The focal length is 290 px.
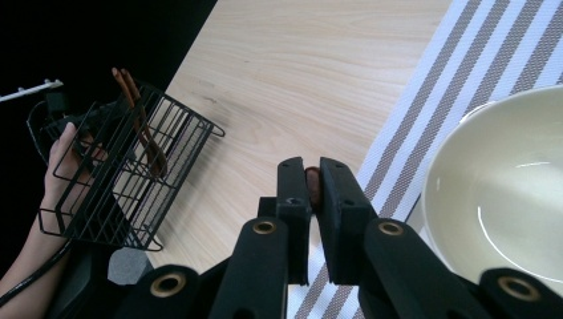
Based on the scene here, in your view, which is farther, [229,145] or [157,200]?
[157,200]

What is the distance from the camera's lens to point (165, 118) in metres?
0.572

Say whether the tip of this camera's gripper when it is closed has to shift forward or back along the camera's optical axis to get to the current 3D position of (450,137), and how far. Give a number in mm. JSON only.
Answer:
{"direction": "forward", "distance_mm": 59}

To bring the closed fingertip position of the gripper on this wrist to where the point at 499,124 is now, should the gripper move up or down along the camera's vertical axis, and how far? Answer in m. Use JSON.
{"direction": "up", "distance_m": 0.027}

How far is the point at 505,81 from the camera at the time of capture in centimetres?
22.8

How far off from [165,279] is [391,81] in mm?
289

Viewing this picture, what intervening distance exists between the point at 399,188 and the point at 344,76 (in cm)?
14.8

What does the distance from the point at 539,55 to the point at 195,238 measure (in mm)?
401

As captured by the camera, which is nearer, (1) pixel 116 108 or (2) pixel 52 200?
(1) pixel 116 108

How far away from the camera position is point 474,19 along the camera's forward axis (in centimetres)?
26.0

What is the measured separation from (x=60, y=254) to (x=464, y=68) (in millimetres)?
622

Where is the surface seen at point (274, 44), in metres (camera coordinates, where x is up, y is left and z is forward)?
(0.174, 0.011, 0.436)

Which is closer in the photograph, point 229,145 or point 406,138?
point 406,138

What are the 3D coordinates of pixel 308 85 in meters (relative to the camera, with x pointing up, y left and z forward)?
(0.092, -0.034, 0.360)

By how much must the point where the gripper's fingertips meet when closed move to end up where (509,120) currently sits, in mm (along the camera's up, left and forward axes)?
(29, -125, 55)

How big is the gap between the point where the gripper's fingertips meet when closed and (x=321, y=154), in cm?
20.2

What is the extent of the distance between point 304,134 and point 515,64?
0.198 m

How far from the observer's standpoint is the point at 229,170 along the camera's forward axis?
1.300 ft

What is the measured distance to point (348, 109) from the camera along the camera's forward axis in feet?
1.021

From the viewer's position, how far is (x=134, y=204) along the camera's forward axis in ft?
1.717

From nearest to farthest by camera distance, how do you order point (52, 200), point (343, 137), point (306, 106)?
point (343, 137), point (306, 106), point (52, 200)

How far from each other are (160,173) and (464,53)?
391mm

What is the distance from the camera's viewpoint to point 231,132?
423 mm

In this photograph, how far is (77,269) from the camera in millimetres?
484

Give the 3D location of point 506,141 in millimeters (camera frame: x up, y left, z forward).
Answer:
(11, -140, 177)

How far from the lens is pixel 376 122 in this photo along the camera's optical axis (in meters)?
0.285

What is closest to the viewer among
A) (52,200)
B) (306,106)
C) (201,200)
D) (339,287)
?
(339,287)
